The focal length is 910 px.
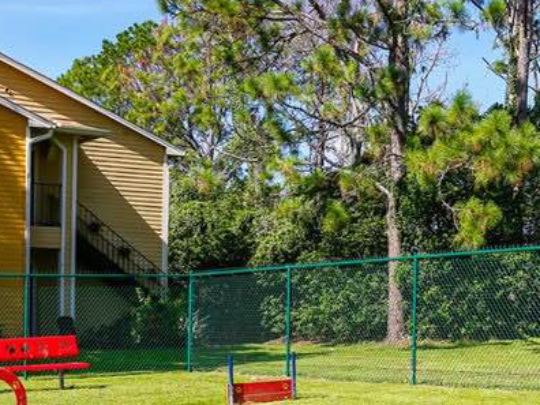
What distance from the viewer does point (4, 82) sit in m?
25.7

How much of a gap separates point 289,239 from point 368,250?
2721mm

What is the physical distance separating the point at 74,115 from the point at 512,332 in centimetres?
1367

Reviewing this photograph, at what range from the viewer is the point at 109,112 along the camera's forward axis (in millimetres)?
26914

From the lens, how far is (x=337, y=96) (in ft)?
86.3

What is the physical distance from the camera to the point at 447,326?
23.7 meters

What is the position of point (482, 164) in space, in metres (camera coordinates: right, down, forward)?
(4.95, -0.87, 21.32)

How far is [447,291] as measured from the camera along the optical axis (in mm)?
24197

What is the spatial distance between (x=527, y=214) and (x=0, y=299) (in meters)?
15.9

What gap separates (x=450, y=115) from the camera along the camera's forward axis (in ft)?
71.5

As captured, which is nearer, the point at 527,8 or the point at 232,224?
the point at 527,8

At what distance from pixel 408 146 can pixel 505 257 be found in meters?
4.83

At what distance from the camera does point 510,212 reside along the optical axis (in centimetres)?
2772

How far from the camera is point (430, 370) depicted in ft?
56.3

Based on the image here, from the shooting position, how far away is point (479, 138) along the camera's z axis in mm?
21011

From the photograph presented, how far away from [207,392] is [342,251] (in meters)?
15.5

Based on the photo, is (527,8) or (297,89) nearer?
(297,89)

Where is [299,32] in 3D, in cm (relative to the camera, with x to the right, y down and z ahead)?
(76, -427, 2370)

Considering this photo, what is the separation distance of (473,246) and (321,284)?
4.38 m

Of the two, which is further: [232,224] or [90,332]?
[232,224]

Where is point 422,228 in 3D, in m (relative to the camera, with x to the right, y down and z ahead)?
(4.45, 0.77, 26.56)

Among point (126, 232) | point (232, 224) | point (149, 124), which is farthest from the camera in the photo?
point (149, 124)

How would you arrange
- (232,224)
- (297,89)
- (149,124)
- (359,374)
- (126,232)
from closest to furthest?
(359,374) → (297,89) → (126,232) → (232,224) → (149,124)
